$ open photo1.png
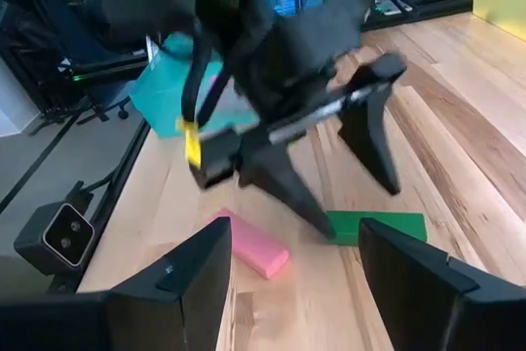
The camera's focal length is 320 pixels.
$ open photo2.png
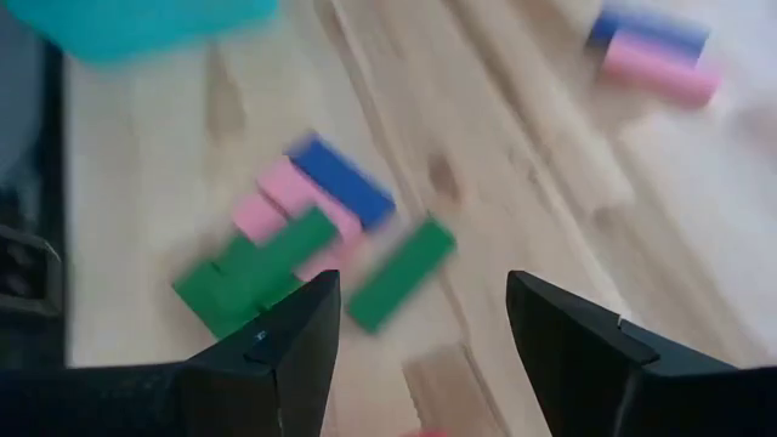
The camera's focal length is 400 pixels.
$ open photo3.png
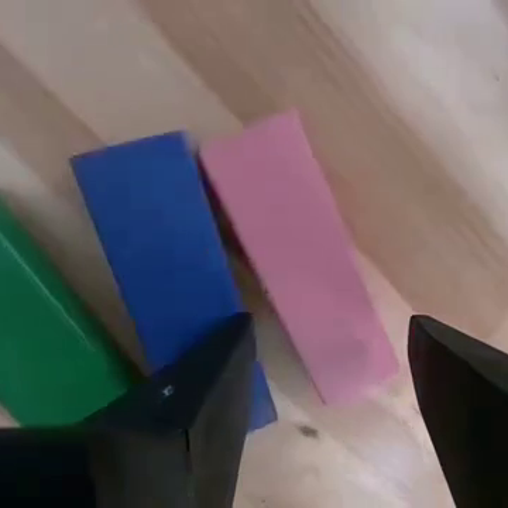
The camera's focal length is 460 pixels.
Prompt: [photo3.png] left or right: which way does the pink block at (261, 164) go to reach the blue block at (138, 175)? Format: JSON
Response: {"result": "left"}

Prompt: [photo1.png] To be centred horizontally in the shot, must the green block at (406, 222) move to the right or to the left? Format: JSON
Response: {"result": "left"}

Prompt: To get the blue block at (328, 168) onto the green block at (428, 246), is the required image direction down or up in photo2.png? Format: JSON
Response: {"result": "down"}

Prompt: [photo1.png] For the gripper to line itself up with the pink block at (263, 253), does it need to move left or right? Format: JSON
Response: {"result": "left"}

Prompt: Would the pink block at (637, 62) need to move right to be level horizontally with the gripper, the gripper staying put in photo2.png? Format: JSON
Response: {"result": false}

